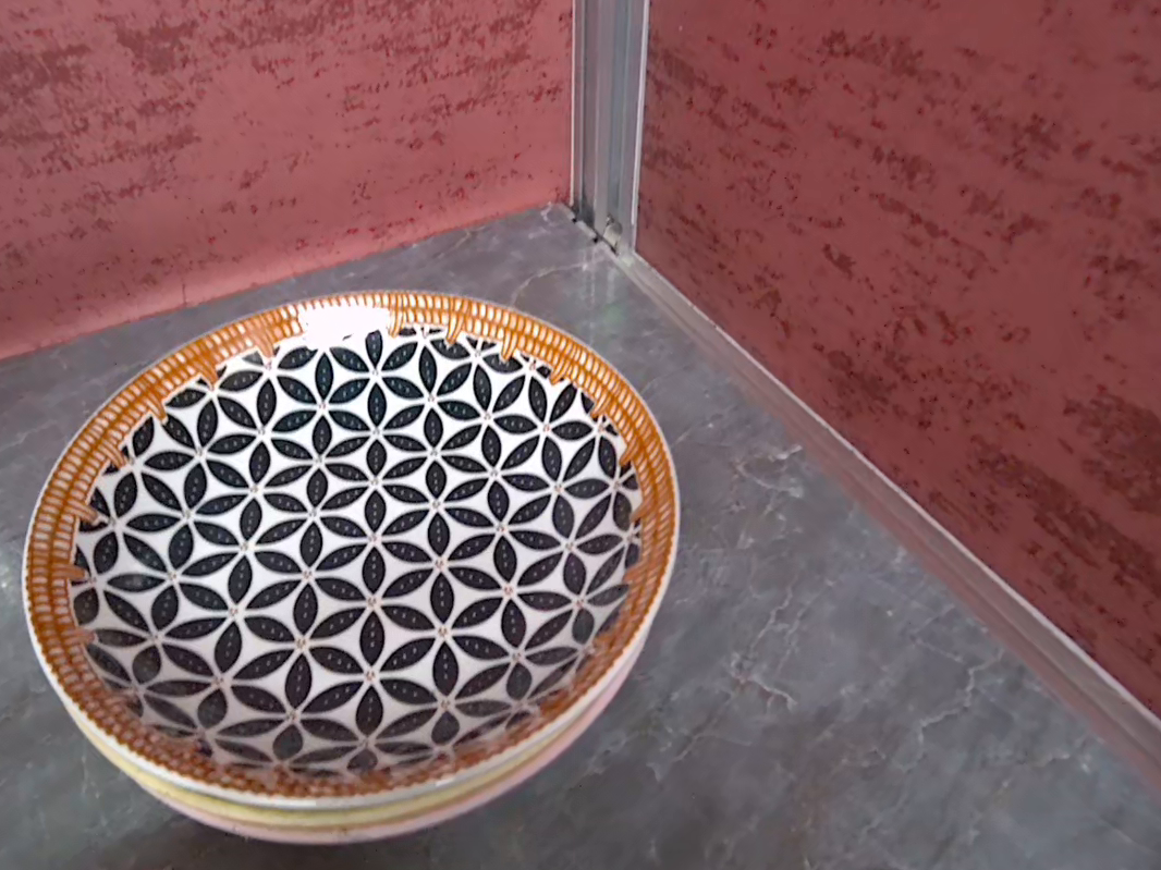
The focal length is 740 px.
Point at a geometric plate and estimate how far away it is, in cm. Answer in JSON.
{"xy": [352, 552], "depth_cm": 25.9}
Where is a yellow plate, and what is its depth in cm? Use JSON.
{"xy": [263, 792], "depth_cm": 17.1}
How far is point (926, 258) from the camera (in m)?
0.299
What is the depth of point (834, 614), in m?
0.250
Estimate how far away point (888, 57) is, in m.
0.287
